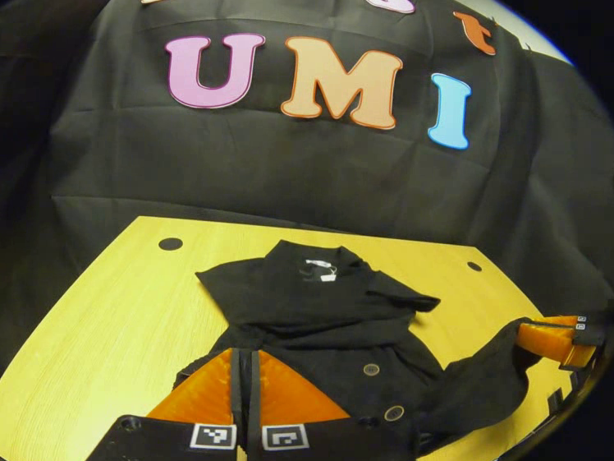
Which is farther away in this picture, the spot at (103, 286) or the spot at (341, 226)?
the spot at (341, 226)
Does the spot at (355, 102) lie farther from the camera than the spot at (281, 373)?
yes
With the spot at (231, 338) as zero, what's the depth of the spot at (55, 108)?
around 17 cm
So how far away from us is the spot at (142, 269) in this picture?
around 39 cm
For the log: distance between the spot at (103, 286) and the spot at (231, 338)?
around 24 cm
